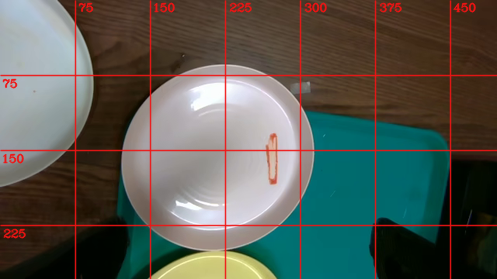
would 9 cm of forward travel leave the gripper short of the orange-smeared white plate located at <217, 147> yes
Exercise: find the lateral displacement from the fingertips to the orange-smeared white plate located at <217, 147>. left: 3.3 cm
